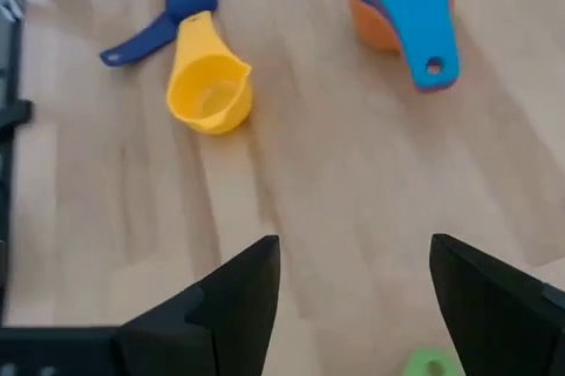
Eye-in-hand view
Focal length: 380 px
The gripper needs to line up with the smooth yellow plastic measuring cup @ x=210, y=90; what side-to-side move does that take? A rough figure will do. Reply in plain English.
That's 10 cm to the left.

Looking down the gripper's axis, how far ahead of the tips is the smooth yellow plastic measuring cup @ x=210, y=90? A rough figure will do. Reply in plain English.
The smooth yellow plastic measuring cup @ x=210, y=90: 23 cm.

